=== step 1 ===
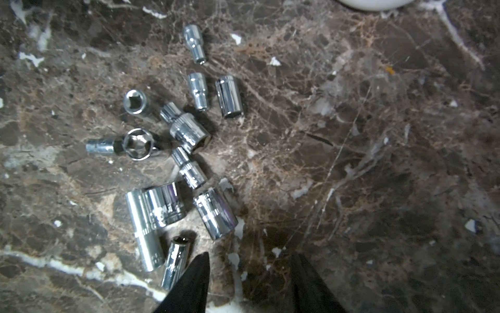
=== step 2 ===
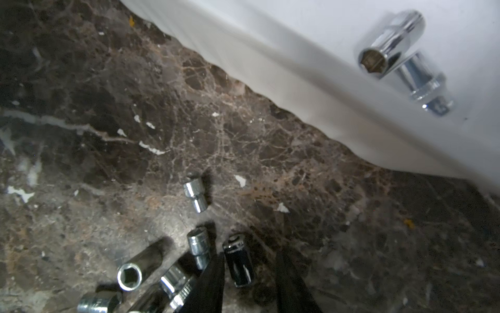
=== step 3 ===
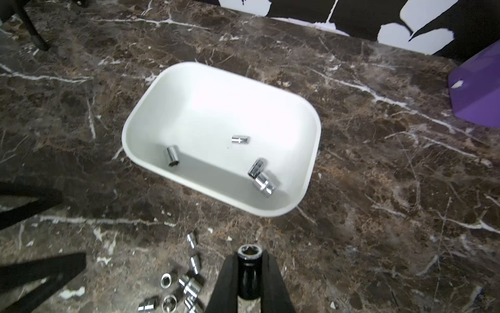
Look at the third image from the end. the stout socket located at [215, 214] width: 1.6 centimeters
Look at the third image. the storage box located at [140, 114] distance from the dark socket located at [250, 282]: 24.2 centimeters
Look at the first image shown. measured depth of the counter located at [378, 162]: 10.6 centimeters
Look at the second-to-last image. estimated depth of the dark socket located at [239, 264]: 9.4 centimeters
